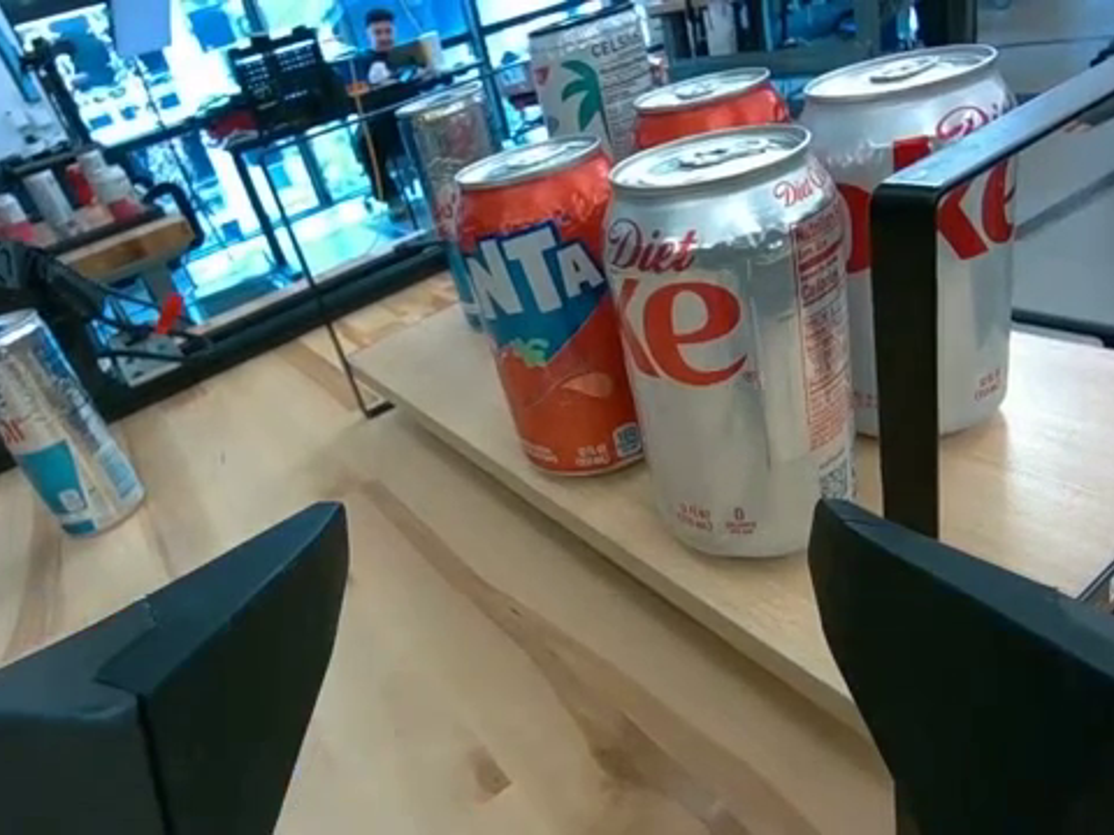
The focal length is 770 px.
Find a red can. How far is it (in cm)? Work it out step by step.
Location: (727, 100)
Edges: (636, 119), (773, 93)
Size in pixels = √((773 - 636)² + (119 - 93)²) = 139 px
True size ≈ 5.3 cm
Distance = focal length · true size / size in pixels = 770 · 5.3 / 139 = 29.4 cm
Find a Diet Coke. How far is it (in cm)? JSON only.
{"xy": [722, 256], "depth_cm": 19.1}
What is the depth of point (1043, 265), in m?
2.18
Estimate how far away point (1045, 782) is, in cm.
7.2
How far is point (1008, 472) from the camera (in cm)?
25.9
